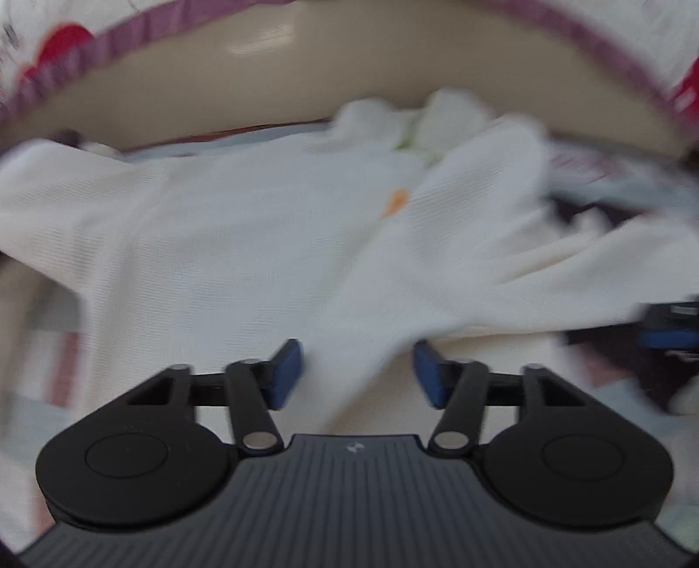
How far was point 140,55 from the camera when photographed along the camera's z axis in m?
0.282

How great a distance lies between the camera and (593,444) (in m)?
0.053

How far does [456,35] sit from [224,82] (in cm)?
30.2

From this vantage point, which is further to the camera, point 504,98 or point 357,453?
point 504,98

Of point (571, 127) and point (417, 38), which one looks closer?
point (417, 38)

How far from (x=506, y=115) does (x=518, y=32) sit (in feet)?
0.431

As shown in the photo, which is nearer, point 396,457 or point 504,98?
point 396,457

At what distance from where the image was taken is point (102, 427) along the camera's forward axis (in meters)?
0.057

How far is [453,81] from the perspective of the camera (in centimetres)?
36.1

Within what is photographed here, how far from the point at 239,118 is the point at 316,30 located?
0.159 m

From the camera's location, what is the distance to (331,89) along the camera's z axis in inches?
14.53

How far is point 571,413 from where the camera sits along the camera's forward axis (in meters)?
0.063

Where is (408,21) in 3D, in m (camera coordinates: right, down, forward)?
(0.066, -0.313, 0.297)

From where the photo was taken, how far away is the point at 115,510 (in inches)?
1.42

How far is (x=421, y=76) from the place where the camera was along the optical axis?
0.357m

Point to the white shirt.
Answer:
[245, 244]

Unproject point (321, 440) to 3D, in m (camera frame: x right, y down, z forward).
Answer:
(-0.007, 0.034, 0.066)
